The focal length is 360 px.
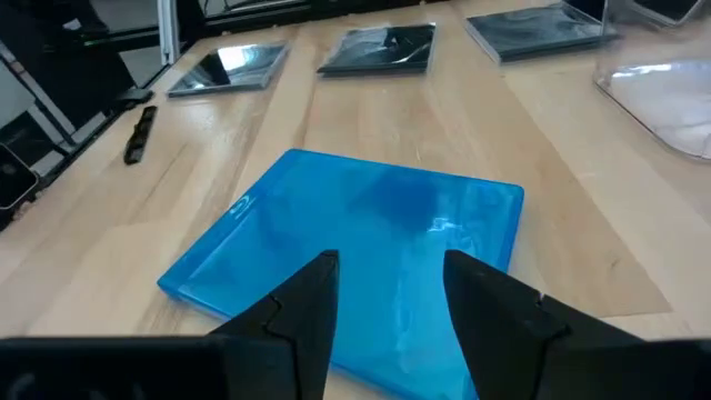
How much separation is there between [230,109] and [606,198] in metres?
0.34

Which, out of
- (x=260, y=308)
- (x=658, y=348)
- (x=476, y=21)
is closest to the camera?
(x=658, y=348)

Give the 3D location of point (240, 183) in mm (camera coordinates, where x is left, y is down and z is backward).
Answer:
(90, -15, -279)

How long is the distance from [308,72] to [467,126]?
218mm

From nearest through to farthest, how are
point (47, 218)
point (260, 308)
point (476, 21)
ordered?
point (260, 308) < point (47, 218) < point (476, 21)

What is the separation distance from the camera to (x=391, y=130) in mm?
304

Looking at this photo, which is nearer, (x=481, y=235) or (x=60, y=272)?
(x=481, y=235)

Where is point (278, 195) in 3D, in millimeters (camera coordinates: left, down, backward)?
(53, -5, -246)

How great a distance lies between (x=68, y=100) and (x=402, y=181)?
275.7 centimetres

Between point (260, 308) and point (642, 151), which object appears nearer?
point (260, 308)

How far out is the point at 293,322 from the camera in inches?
2.49

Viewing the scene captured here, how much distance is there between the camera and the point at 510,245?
19.4 cm

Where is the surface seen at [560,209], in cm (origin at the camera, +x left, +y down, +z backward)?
(-12.0, 0.4, -21.2)

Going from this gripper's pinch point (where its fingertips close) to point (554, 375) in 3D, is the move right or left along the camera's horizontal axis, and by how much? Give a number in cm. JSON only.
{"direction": "right", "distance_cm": 2.1}

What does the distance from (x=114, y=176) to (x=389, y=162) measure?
24.1 centimetres

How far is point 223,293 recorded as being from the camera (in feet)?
0.63

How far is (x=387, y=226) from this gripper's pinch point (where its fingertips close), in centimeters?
10.5

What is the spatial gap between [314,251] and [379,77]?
0.810ft

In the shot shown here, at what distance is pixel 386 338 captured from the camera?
16.3 cm

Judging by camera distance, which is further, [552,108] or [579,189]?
[552,108]

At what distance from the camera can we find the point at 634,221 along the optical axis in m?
0.20

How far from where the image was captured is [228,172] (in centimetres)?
29.3

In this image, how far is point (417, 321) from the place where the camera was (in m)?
0.17

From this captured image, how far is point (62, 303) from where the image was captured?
0.703 feet

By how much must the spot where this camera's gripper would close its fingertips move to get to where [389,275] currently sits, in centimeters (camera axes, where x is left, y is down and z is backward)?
(-0.6, 1.9, -7.9)

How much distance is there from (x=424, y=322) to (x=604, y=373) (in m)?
0.12

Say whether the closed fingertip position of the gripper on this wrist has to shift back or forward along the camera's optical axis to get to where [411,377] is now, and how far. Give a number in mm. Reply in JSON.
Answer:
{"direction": "forward", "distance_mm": 40}
